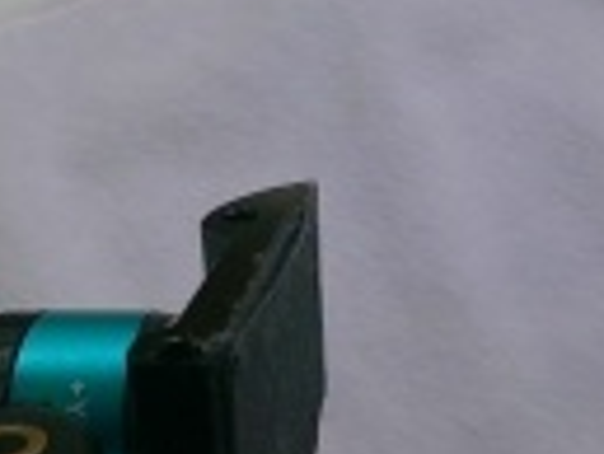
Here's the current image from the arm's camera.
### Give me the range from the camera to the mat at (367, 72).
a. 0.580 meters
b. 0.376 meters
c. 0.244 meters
c

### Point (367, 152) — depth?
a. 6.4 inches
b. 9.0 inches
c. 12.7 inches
b

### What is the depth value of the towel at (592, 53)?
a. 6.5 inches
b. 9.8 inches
b

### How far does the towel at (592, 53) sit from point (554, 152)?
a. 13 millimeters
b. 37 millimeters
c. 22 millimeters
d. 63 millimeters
b

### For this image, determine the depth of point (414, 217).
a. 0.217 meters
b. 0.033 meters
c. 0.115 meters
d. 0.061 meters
a

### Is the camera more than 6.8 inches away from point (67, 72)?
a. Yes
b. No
a

